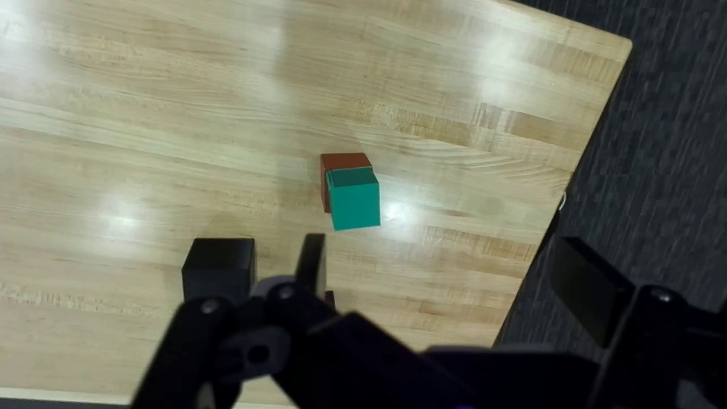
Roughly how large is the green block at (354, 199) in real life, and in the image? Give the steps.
Physical size ≈ 5.9 cm
Edge pixels: (351, 168), (357, 228)
Size in the image = √((357 − 351)² + (228 − 168)²) = 60 px
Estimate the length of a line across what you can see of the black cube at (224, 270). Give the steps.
Physical size ≈ 7.1 cm
Edge pixels: (182, 270), (255, 271)
Size in the image = √((255 − 182)² + (271 − 270)²) = 73 px
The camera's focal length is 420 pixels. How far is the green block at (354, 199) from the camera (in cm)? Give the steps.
Distance from the camera = focal length × physical size / size in the image = 420 × 5.9 / 60 = 41.3 cm
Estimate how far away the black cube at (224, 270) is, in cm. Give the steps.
Distance from the camera = focal length × physical size / size in the image = 420 × 7.1 / 73 = 40.8 cm
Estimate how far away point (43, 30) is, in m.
0.374
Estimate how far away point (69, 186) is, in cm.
42.9
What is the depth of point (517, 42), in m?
0.439
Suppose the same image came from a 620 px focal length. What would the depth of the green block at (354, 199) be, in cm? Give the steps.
Distance from the camera = focal length × physical size / size in the image = 620 × 5.9 / 60 = 61.0 cm
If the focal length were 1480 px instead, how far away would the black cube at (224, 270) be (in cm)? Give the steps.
Distance from the camera = focal length × physical size / size in the image = 1480 × 7.1 / 73 = 143.9 cm
